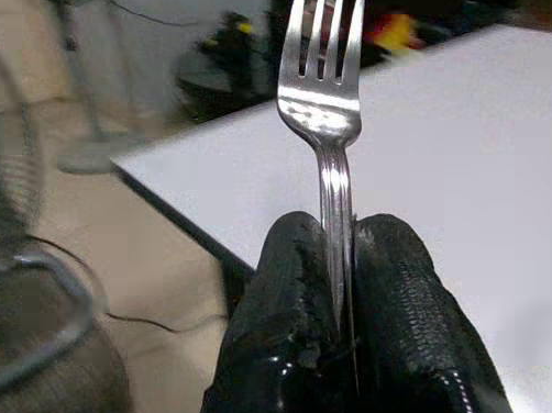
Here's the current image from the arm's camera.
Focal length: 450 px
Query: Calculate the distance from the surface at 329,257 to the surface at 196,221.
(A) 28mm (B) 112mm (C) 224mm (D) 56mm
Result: (C)
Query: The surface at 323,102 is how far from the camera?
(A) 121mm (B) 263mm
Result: (A)
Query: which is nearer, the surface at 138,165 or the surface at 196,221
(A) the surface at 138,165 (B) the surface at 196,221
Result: (B)
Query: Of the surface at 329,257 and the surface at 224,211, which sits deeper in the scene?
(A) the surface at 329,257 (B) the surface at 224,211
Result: (B)
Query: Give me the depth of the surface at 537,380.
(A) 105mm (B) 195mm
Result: (B)
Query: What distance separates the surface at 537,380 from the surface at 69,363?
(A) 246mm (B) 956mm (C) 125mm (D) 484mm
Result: (D)
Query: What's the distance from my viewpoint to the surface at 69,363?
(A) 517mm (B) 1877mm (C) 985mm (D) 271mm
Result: (A)
